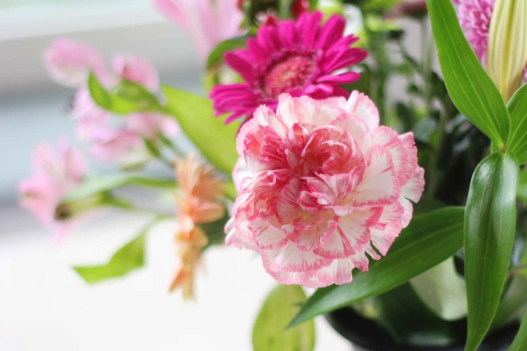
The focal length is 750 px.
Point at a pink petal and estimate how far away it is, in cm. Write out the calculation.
Location: (378, 180)
Edges: (373, 205), (385, 147)
Size in the image = √((385 - 373)² + (205 - 147)²) = 59 px
Actual size ≈ 2.0 cm
Depth = focal length × actual size / size in the image = 750 × 2.0 / 59 = 25.4 cm
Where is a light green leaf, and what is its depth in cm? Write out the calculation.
Location: (488, 240)
Edges: (475, 349), (499, 152)
Size in the image = √((499 - 475)² + (349 - 152)²) = 198 px
Actual size ≈ 7.3 cm
Depth = focal length × actual size / size in the image = 750 × 7.3 / 198 = 27.7 cm
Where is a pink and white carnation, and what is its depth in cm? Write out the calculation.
Location: (322, 187)
Edges: (259, 251), (382, 126)
Size in the image = √((382 - 259)² + (251 - 126)²) = 175 px
Actual size ≈ 6.3 cm
Depth = focal length × actual size / size in the image = 750 × 6.3 / 175 = 27.0 cm
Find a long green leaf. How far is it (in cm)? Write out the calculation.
Location: (397, 262)
Edges: (291, 325), (461, 220)
Size in the image = √((461 - 291)² + (325 - 220)²) = 200 px
Actual size ≈ 8.2 cm
Depth = focal length × actual size / size in the image = 750 × 8.2 / 200 = 30.7 cm
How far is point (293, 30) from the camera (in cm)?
34.6
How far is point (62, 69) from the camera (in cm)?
44.9
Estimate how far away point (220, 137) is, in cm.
41.7
